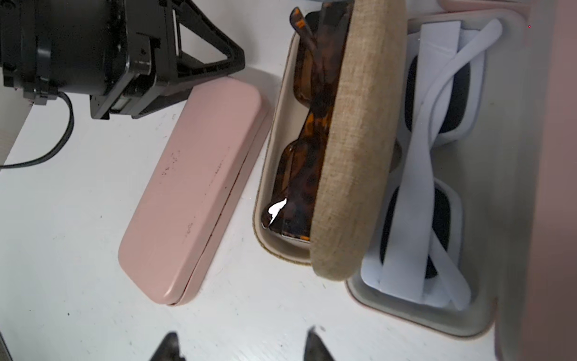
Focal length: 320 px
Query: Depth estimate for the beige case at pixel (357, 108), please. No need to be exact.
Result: Around 15 centimeters.
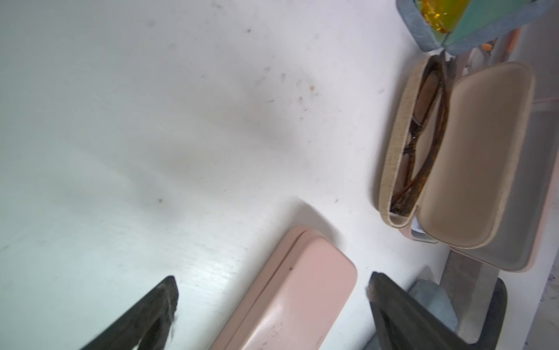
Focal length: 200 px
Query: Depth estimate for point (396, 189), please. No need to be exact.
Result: Around 20 centimeters.
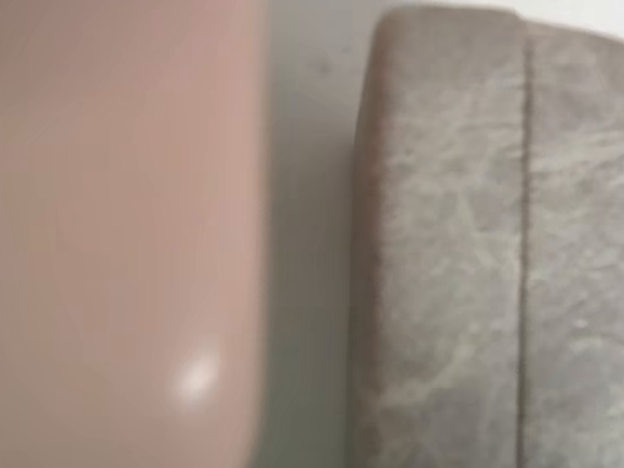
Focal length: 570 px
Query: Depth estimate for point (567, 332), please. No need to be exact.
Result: Around 6 centimeters.
